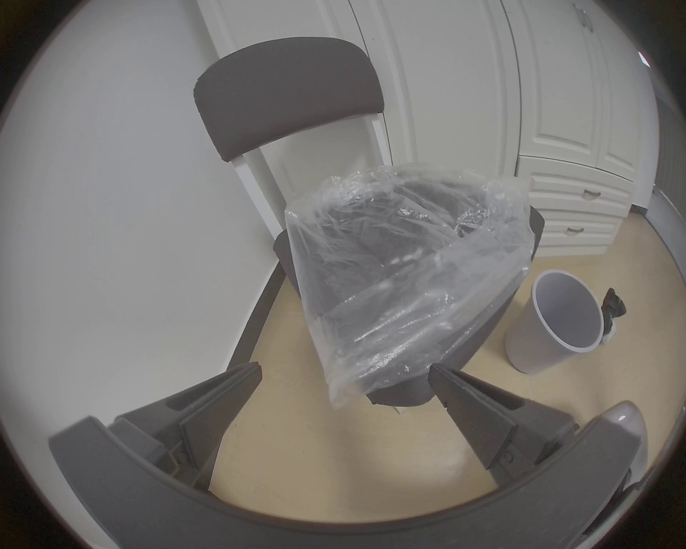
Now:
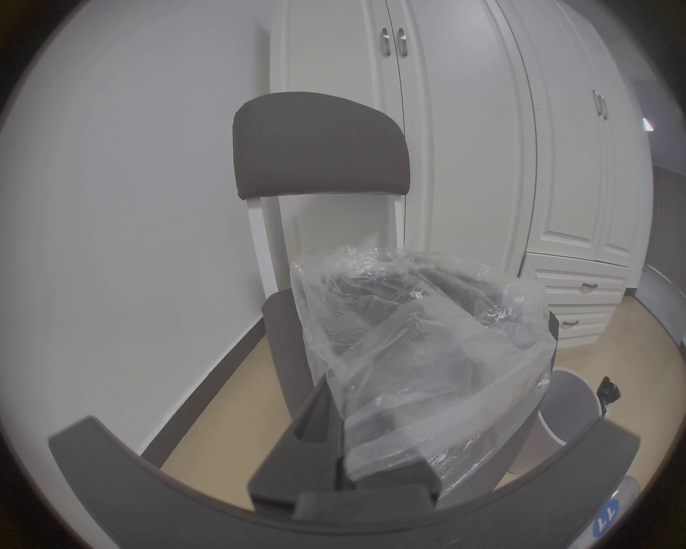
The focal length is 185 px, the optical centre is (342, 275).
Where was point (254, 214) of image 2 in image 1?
[242, 170]
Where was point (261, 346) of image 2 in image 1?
[285, 287]
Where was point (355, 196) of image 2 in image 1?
[333, 125]
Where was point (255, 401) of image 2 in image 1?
[291, 334]
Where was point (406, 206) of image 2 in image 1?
[386, 123]
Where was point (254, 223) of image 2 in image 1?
[244, 178]
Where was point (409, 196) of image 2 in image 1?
[387, 112]
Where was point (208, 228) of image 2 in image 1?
[204, 198]
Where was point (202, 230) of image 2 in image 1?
[199, 201]
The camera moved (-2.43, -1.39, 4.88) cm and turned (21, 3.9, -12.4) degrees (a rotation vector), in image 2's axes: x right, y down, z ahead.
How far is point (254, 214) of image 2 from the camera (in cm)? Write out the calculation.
In image 1: (242, 170)
Lens distortion: too large to triangulate
Depth: about 29.4 cm
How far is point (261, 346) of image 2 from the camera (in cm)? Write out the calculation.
In image 1: (285, 287)
Lens distortion: too large to triangulate
Depth: about 77.4 cm
